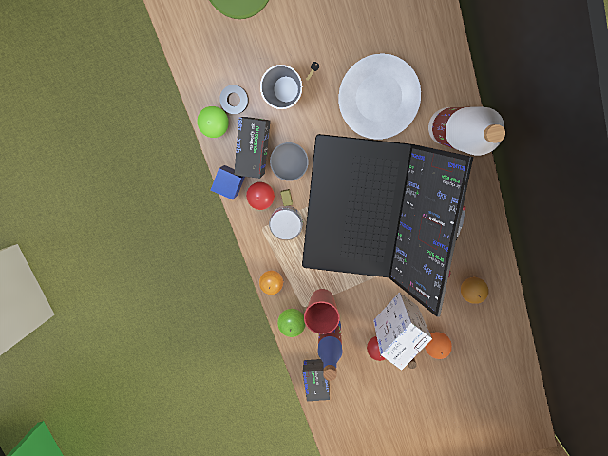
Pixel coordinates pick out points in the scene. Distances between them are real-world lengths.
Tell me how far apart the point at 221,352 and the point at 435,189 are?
156.2 centimetres

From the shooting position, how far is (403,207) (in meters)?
1.051

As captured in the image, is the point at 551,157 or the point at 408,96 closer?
the point at 551,157

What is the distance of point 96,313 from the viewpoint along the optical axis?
83.27 inches

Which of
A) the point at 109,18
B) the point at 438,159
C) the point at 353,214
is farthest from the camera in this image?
the point at 109,18

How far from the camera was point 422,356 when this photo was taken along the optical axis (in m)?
1.186

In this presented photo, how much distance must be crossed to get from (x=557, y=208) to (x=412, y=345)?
423 millimetres

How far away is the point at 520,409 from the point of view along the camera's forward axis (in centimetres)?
121.3

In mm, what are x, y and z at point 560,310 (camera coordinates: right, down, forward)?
(579, 186, 964)

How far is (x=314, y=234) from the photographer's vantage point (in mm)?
1095

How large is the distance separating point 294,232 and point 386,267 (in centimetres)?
25.8

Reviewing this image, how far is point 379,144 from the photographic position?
1025 mm

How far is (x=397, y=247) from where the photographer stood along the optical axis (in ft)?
3.525

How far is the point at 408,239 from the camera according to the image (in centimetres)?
102.6

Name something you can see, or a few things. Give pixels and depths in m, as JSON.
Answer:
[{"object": "cup", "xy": [321, 313], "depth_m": 1.143}, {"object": "box", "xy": [315, 381], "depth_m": 1.159}]

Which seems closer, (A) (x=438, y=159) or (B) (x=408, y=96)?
(A) (x=438, y=159)

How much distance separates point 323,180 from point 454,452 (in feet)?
2.974

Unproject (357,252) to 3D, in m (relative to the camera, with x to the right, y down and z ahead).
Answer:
(0.139, 0.063, 1.100)
